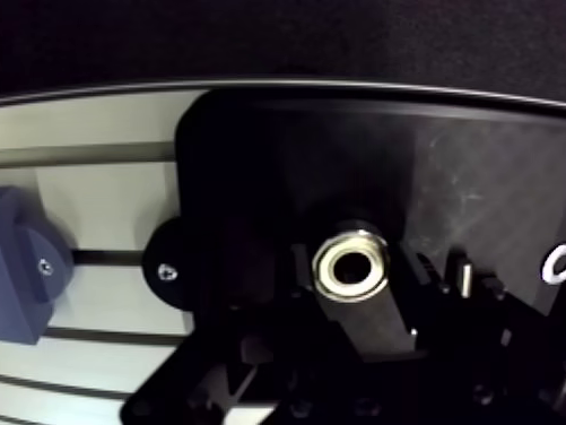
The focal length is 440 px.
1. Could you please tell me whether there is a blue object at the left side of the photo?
Yes, there is a blue object at the left edge.
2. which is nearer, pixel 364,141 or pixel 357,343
pixel 364,141
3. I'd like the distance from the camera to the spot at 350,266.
178 millimeters
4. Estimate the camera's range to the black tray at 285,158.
166 millimeters
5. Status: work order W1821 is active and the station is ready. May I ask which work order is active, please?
W1821
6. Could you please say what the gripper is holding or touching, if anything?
It's too dark to tell for certain.
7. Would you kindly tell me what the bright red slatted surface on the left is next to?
The slatted surface on the left is actually pale white or grey rather than red, and it is next to a black panel.
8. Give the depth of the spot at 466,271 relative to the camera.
181 millimeters
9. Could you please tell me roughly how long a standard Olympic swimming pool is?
50 metres
